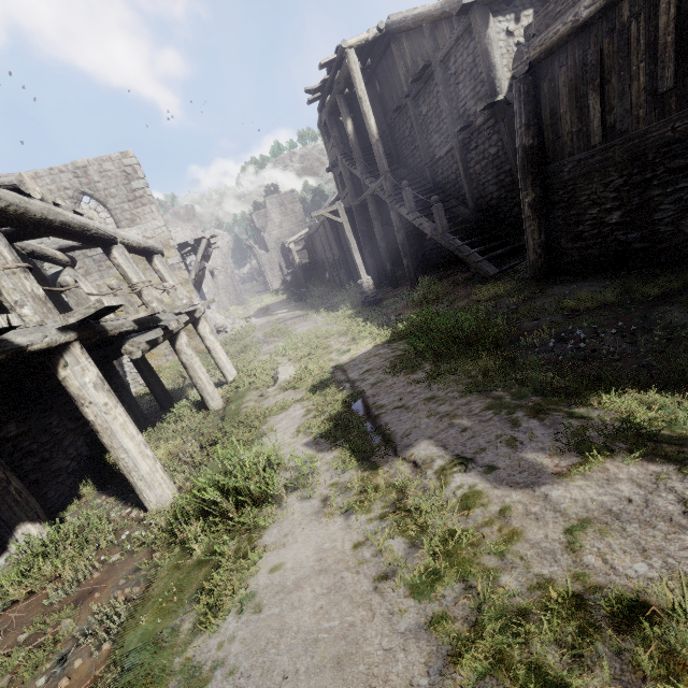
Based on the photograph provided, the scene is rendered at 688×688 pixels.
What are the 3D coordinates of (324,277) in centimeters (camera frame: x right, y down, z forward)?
(-199, -662, 3447)

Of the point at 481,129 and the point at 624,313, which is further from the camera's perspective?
the point at 481,129

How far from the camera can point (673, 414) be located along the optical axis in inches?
112

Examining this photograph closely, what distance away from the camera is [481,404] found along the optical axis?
394 centimetres

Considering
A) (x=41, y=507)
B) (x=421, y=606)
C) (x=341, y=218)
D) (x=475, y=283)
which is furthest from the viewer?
(x=341, y=218)

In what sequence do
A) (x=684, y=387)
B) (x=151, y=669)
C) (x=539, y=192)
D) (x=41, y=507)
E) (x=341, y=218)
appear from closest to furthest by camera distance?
1. (x=151, y=669)
2. (x=684, y=387)
3. (x=41, y=507)
4. (x=539, y=192)
5. (x=341, y=218)

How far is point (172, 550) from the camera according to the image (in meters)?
3.51

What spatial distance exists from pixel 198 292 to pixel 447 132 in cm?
1740

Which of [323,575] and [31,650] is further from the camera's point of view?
[31,650]

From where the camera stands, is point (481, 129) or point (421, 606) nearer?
point (421, 606)

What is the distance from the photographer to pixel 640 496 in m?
2.15

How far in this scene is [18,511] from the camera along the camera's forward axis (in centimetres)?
482

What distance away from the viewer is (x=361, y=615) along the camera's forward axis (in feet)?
6.79

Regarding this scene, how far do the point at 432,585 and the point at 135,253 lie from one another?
10.2m

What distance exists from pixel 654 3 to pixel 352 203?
1545 centimetres

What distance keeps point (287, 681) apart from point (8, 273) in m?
5.13

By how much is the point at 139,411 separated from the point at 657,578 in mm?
10432

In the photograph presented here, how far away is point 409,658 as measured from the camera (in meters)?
1.77

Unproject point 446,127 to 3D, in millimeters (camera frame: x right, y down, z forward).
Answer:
(4087, -8624, 13695)

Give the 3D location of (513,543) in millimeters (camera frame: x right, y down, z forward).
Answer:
(1082, 1275, 2199)

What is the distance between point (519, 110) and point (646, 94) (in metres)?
2.59

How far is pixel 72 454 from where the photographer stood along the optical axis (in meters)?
6.76

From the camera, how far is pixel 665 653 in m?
1.45
